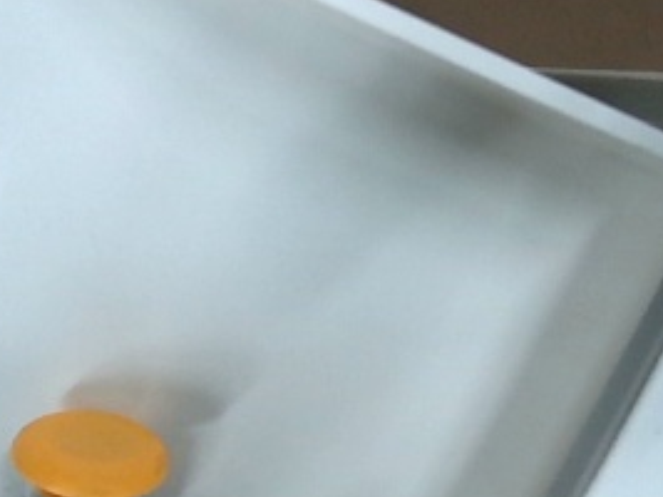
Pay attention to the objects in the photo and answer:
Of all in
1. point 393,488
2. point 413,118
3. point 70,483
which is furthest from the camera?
point 393,488

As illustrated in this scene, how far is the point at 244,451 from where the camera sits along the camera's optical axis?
10.20 inches

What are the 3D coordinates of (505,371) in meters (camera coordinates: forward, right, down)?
(0.260, 0.046, 0.033)

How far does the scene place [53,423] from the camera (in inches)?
9.37

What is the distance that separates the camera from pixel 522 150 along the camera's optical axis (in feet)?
0.808

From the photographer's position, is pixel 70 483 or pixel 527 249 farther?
pixel 527 249

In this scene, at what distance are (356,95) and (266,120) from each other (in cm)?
2.3

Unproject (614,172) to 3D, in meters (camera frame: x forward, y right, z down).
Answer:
(0.247, 0.072, -0.019)

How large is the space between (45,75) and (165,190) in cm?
4.0

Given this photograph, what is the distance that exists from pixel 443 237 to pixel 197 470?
9.1cm

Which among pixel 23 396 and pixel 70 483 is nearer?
pixel 70 483

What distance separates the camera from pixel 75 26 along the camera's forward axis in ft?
0.746

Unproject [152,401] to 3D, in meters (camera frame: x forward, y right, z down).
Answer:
(0.253, -0.047, 0.040)

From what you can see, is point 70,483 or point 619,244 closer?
point 70,483

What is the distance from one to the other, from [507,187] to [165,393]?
4.10 inches

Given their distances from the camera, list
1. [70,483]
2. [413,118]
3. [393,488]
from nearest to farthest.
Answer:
[70,483] → [413,118] → [393,488]

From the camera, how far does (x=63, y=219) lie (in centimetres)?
23.9

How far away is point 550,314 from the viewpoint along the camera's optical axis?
256 mm

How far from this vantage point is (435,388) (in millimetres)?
260

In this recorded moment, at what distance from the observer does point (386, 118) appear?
24.1 cm

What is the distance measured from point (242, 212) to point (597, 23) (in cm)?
28.2

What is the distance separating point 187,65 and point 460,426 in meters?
0.120

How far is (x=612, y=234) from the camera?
0.249 m
